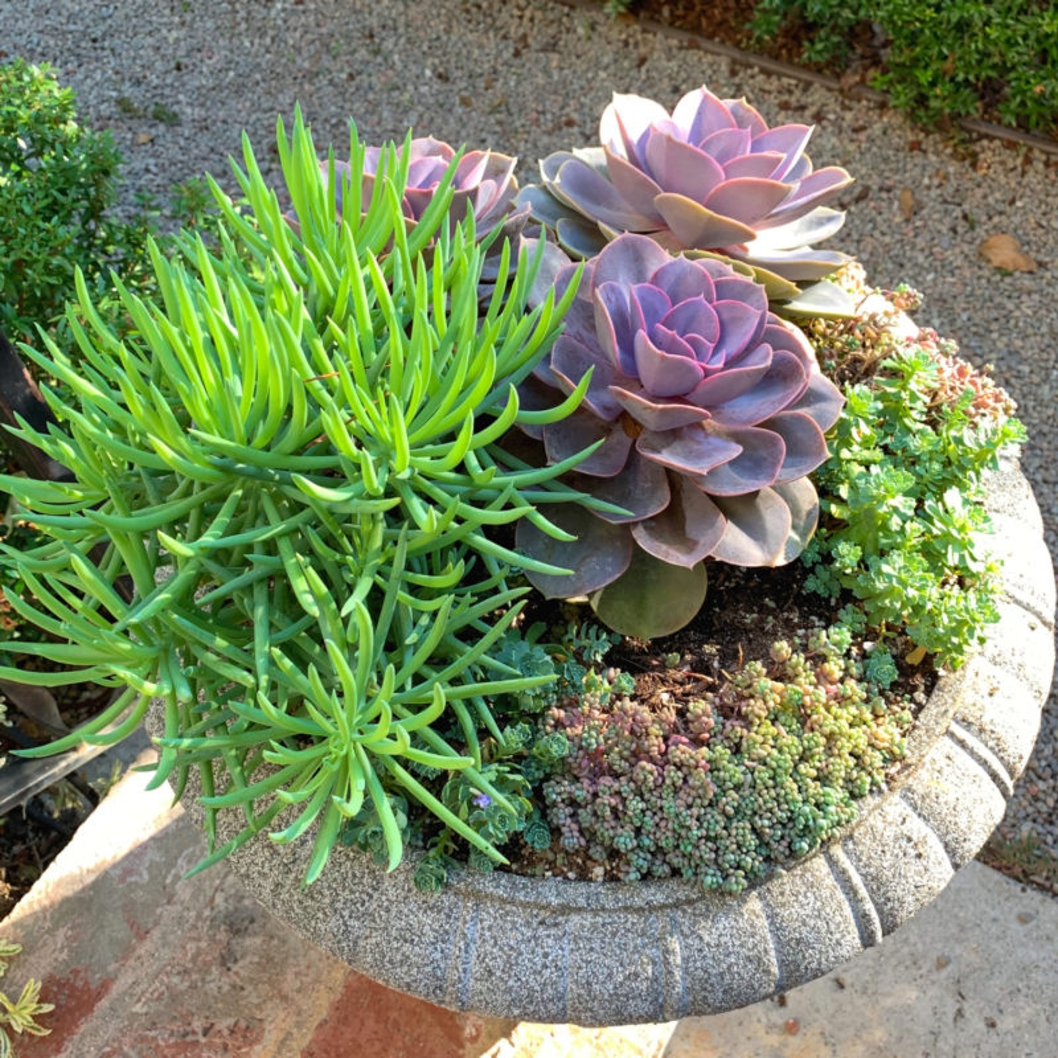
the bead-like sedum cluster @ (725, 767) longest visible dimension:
7.9 in.
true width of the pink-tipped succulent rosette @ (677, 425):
7.8 in.
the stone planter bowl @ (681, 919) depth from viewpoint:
31.9 in.
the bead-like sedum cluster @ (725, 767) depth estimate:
32.9 in.
